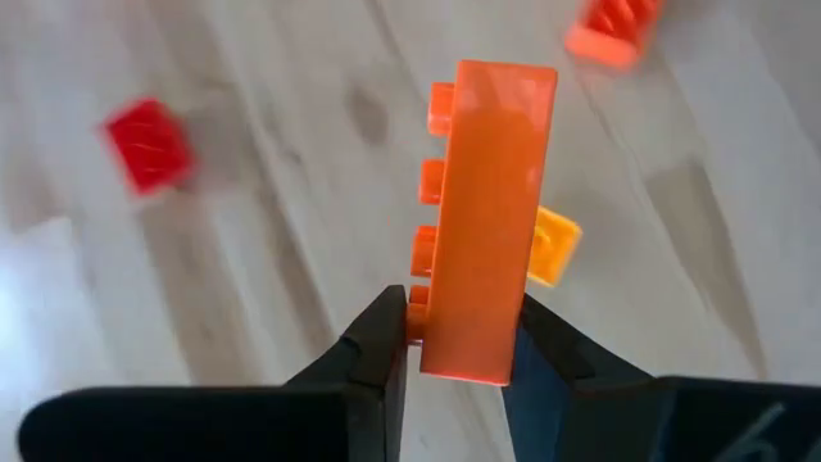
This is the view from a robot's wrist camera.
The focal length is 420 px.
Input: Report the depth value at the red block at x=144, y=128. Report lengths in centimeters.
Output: approx. 22.9cm
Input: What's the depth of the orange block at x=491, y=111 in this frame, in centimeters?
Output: approx. 8.4cm
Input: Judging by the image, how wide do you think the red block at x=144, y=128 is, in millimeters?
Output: approx. 36mm
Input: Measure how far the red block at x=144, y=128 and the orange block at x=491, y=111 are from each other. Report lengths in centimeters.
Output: approx. 22.2cm
